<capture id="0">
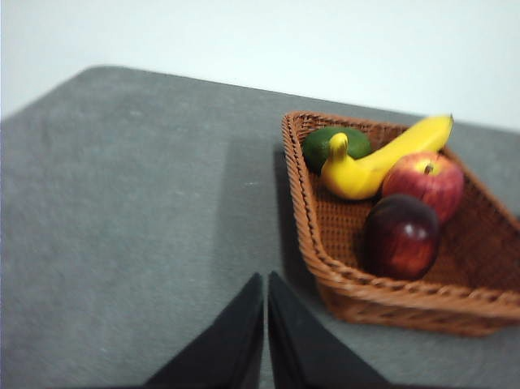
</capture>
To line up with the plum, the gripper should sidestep right.
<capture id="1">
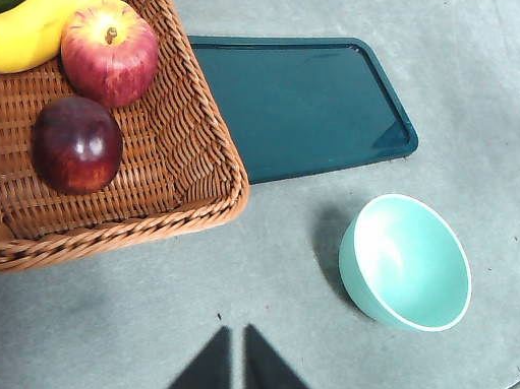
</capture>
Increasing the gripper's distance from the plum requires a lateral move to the right.
